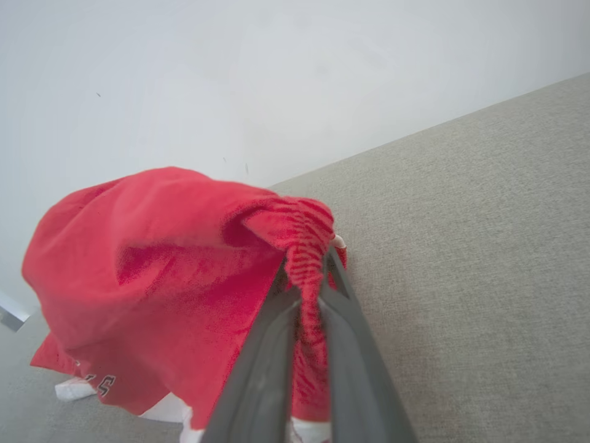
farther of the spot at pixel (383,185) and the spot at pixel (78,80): The spot at pixel (78,80)
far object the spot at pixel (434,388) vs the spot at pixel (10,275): The spot at pixel (10,275)
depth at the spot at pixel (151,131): 24 inches
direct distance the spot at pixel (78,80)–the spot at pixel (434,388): 28 inches
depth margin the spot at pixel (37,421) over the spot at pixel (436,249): 3 inches
